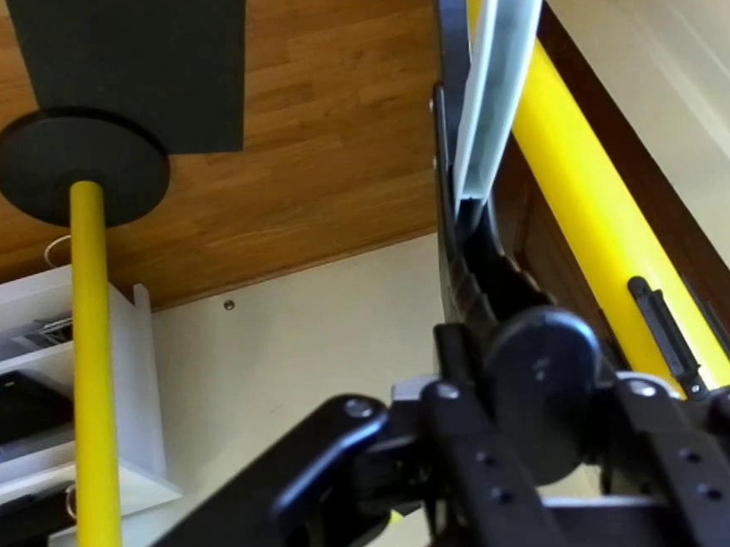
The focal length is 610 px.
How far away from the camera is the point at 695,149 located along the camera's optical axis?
29.05 inches

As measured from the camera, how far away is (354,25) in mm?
1308

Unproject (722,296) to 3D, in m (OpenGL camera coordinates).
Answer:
(0.467, -0.029, -0.773)

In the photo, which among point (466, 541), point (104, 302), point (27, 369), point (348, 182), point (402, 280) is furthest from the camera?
point (402, 280)

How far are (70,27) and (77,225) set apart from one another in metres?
0.404

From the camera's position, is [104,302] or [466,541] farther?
[104,302]

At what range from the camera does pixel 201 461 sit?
1.686 metres

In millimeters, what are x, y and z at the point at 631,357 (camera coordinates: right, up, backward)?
(201, -63, -449)

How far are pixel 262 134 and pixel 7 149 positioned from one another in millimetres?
529

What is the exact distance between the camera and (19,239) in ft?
5.220

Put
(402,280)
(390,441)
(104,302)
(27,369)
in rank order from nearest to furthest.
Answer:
(390,441)
(104,302)
(27,369)
(402,280)

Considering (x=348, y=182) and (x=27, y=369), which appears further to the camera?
(x=348, y=182)

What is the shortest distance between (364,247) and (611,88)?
3.843 feet

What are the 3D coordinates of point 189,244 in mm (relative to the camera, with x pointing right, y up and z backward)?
(-492, 82, -1766)

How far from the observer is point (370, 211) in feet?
6.047

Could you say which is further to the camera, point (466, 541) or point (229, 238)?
point (229, 238)

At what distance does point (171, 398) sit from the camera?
5.926 feet

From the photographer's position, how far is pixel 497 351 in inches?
4.95

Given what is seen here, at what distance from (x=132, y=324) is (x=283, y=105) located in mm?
736

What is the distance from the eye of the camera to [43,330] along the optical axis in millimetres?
1609

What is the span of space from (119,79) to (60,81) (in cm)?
10.7

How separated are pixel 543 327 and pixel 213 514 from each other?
7.3 cm

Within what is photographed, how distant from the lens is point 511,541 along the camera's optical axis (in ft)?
0.246
